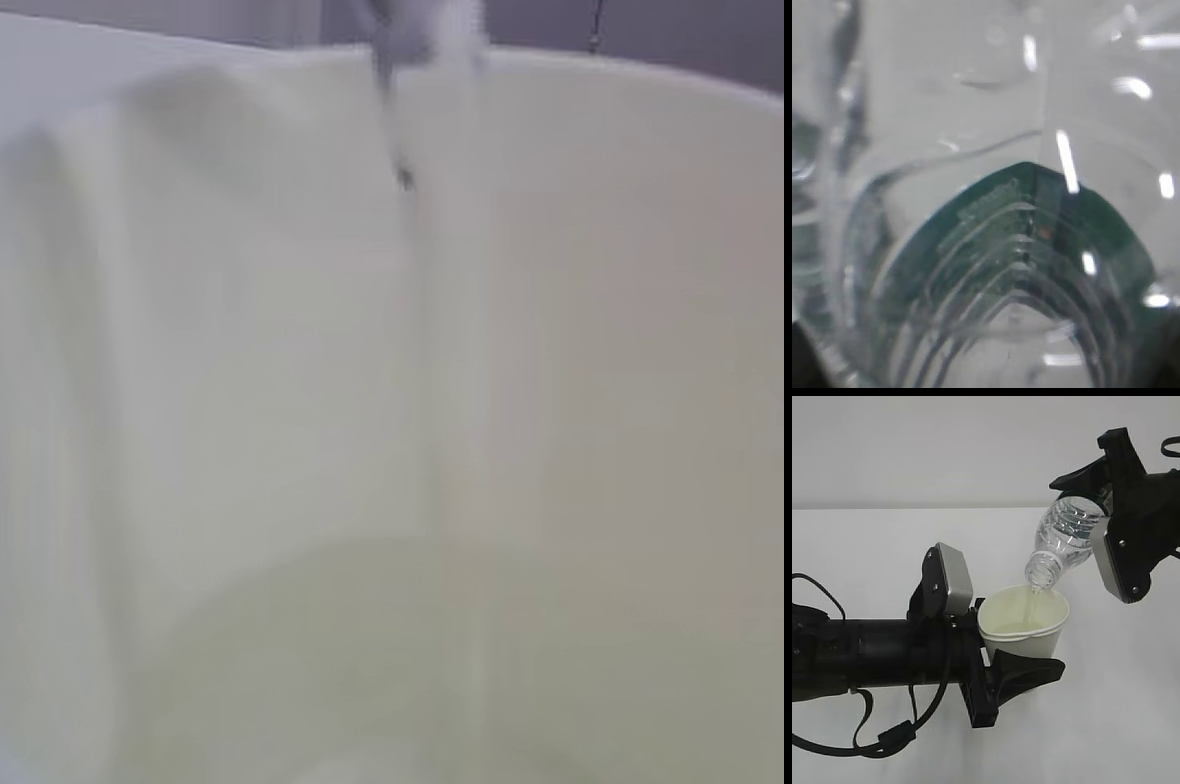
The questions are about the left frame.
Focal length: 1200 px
Input: What's the depth to the point at (628, 3)?
Output: The point at (628, 3) sits about 1.39m away.
Input: What's the depth to the point at (726, 49)?
Output: The point at (726, 49) sits about 1.41m away.
Input: What's the depth to the point at (82, 37)?
Output: The point at (82, 37) sits about 0.61m away.
Input: What's the depth to the point at (756, 47)?
Output: The point at (756, 47) sits about 1.40m away.
Input: Find the distance between the point at (726, 49) and the point at (628, 3).
Output: I'd say 0.13m.
